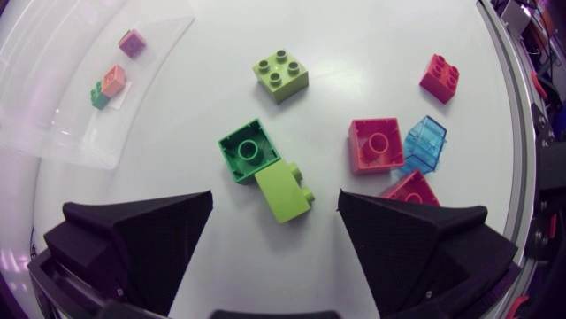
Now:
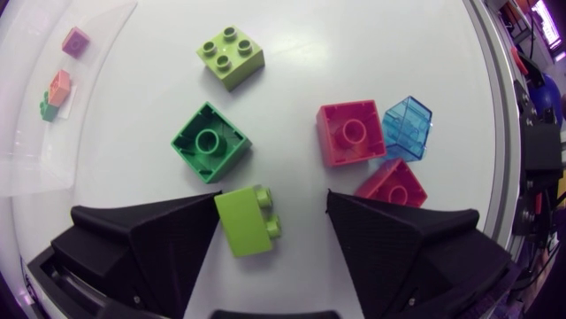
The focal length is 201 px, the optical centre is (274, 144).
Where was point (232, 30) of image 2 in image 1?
[283, 53]
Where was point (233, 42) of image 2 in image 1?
[283, 62]
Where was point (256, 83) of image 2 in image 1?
[300, 100]
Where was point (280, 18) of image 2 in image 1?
[323, 46]
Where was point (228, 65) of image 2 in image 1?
[279, 81]
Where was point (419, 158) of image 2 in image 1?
[433, 169]
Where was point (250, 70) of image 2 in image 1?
[296, 88]
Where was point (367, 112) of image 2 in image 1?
[391, 128]
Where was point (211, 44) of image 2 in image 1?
[266, 62]
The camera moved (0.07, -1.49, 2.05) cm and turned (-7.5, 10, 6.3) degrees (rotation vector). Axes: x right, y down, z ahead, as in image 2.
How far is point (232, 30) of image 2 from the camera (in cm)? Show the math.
Match in image 1: (283, 53)
Lens distortion: too large to triangulate
Estimated depth ≈ 11.1 cm
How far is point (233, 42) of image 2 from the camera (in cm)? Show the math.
Match in image 1: (283, 62)
Lens distortion: too large to triangulate
Estimated depth ≈ 11.1 cm
